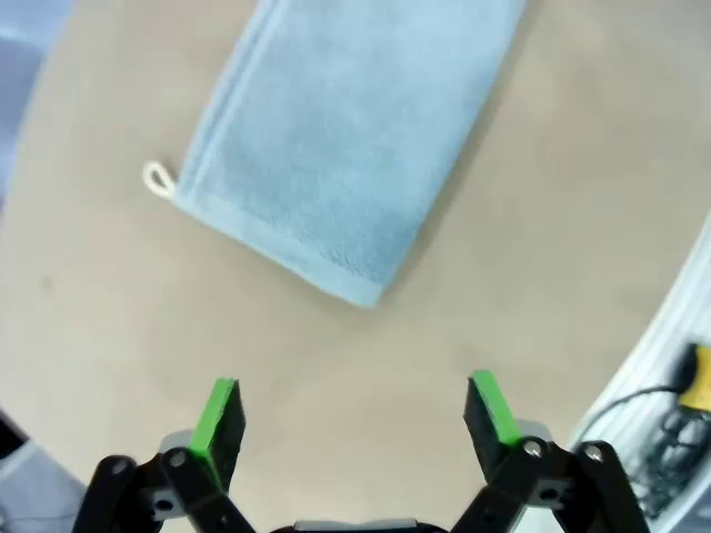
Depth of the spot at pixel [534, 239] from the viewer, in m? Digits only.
0.270
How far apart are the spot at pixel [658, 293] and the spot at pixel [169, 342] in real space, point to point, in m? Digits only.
0.416
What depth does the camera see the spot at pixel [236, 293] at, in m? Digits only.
0.301
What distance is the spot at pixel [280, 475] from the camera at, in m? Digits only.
0.340
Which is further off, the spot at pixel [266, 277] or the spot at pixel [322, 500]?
spot at pixel [322, 500]
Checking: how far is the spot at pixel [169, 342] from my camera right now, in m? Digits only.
0.318
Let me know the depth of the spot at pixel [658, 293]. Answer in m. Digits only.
0.268
